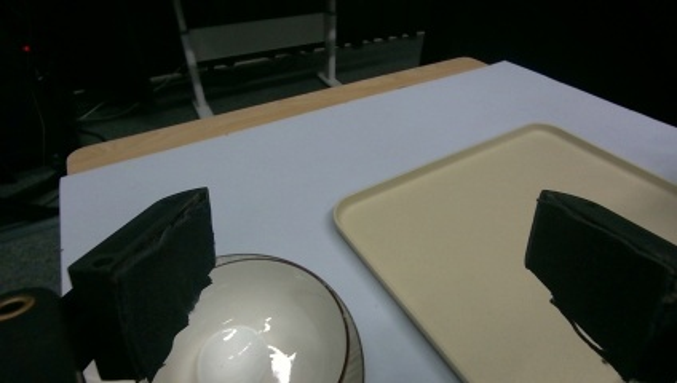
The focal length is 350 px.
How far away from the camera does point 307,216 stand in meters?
0.37

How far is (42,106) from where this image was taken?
1212 mm

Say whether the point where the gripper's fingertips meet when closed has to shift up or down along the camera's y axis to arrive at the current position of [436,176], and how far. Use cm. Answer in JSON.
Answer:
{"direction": "up", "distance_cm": 2.6}

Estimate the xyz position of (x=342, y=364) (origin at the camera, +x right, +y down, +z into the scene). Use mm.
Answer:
(2, 93, 186)

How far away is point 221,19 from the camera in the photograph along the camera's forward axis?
6.054ft

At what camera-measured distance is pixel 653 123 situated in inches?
21.00

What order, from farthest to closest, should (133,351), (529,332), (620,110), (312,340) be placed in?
1. (620,110)
2. (529,332)
3. (312,340)
4. (133,351)

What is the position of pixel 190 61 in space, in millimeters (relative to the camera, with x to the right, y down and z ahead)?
(-691, -610, 1611)

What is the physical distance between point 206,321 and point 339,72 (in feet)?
7.10

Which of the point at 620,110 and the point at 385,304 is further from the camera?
the point at 620,110

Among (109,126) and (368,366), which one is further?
(109,126)

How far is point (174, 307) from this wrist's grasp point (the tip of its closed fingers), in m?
0.06

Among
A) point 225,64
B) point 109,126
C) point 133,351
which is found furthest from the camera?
point 225,64

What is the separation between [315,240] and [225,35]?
1672mm

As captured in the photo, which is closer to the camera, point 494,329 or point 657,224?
point 494,329

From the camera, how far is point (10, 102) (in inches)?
45.52

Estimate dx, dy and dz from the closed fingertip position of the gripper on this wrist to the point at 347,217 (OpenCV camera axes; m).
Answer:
(-0.001, 0.020, 0.249)

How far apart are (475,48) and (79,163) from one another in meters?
1.36

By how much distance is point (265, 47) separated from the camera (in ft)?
6.04

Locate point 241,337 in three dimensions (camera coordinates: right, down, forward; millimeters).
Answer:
(-69, 103, 245)

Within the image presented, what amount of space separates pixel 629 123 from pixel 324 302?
584 millimetres

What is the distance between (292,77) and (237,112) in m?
1.67

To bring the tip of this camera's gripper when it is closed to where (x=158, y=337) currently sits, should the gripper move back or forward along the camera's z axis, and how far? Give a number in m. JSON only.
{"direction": "back", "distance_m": 0.044}

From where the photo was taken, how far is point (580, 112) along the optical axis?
56.0cm

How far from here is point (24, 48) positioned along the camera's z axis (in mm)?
1356

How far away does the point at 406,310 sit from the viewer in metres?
0.28

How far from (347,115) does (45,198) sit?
1366 mm
